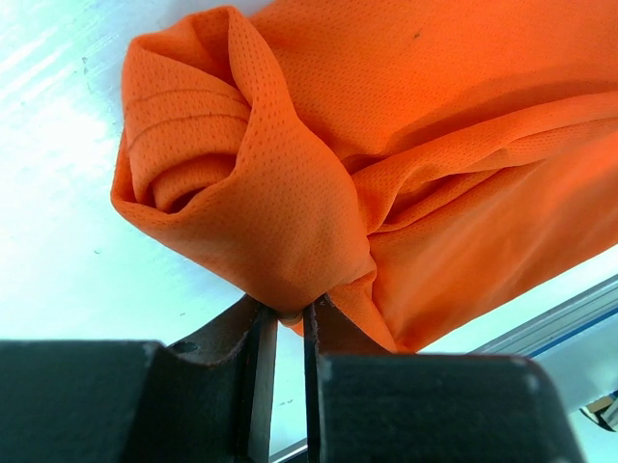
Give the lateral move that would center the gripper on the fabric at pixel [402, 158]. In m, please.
0.037 m to the right, approximately.

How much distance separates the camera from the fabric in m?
0.127 m or so.

